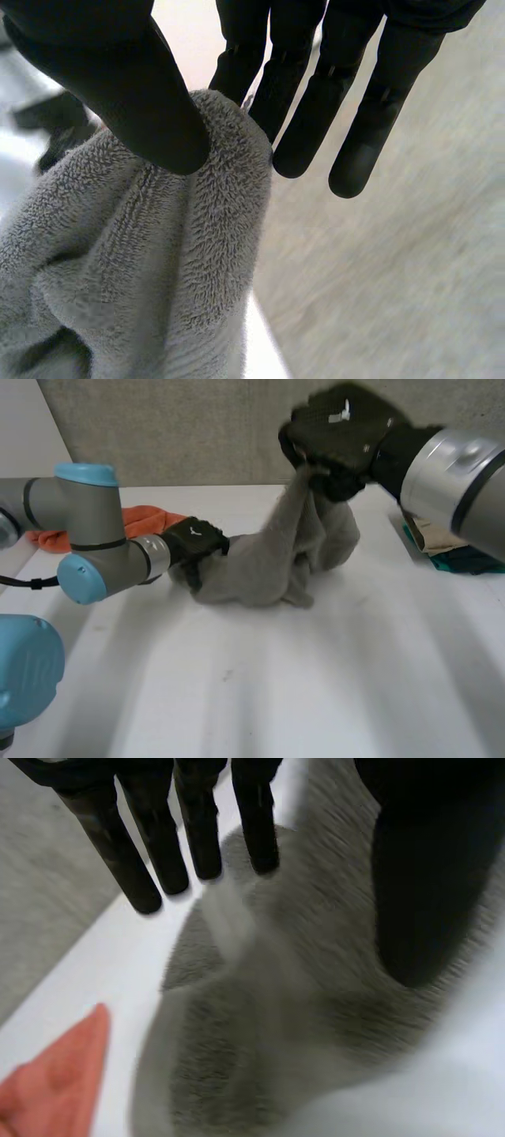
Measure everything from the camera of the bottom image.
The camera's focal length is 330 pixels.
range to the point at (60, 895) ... 498 millimetres.
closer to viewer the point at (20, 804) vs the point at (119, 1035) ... The point at (119, 1035).
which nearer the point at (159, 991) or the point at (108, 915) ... The point at (159, 991).
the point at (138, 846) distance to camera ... 589 millimetres.
